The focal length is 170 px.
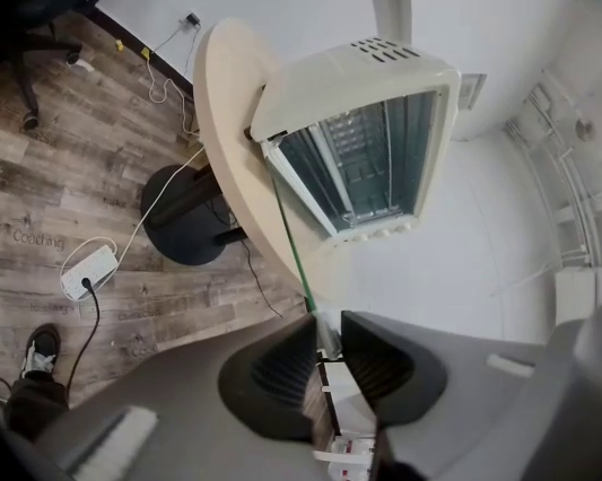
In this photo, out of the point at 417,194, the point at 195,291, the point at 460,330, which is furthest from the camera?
the point at 460,330

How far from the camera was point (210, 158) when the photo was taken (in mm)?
170

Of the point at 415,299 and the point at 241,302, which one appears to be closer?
the point at 241,302

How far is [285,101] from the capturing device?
16.7 centimetres

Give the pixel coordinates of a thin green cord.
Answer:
(289, 237)

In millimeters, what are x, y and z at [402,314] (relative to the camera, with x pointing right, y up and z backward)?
(982, -749, -1435)

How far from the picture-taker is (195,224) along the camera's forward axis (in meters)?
0.870

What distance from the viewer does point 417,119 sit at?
0.583ft

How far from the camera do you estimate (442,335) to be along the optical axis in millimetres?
58

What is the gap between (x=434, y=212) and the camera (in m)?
1.386

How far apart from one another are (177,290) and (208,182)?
0.557 meters

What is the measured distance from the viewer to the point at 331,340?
0.105 m

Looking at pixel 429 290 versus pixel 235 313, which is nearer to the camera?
pixel 235 313

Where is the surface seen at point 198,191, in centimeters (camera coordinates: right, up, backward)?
(-34.4, 15.8, -51.7)

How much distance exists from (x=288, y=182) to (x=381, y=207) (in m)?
0.269

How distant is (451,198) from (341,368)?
2229mm

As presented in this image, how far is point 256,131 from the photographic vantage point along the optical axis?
17.7cm

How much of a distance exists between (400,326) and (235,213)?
0.636 feet
